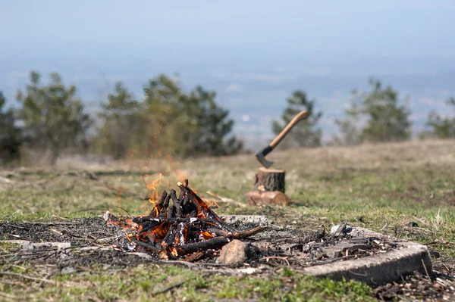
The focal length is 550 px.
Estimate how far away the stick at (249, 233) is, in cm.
546.9
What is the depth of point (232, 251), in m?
4.95
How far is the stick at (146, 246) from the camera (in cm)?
526.6
